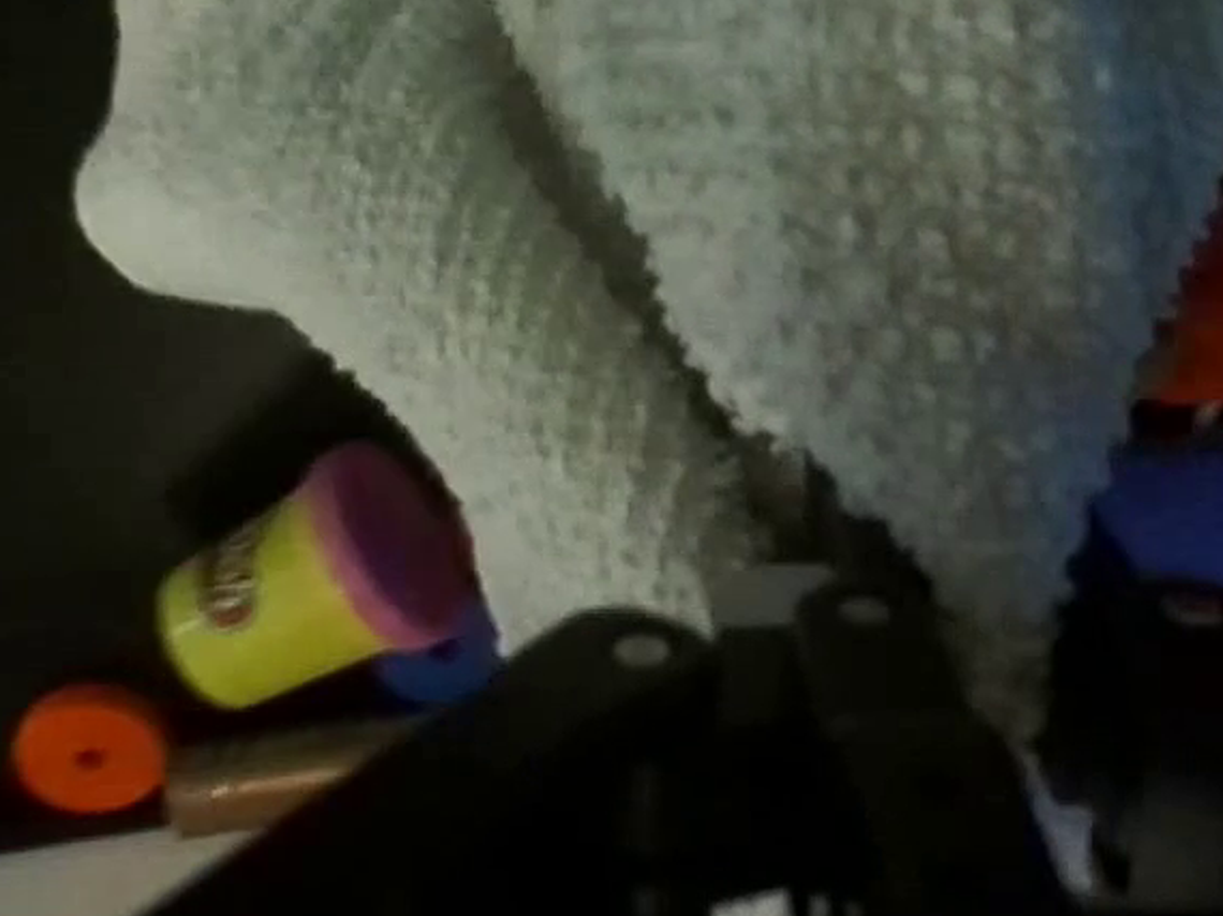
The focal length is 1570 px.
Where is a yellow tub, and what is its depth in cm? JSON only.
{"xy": [258, 616], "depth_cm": 35.4}
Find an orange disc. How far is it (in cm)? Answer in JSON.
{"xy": [86, 751], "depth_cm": 40.9}
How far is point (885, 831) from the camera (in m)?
0.09
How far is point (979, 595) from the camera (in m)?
0.14
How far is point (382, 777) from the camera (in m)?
0.10
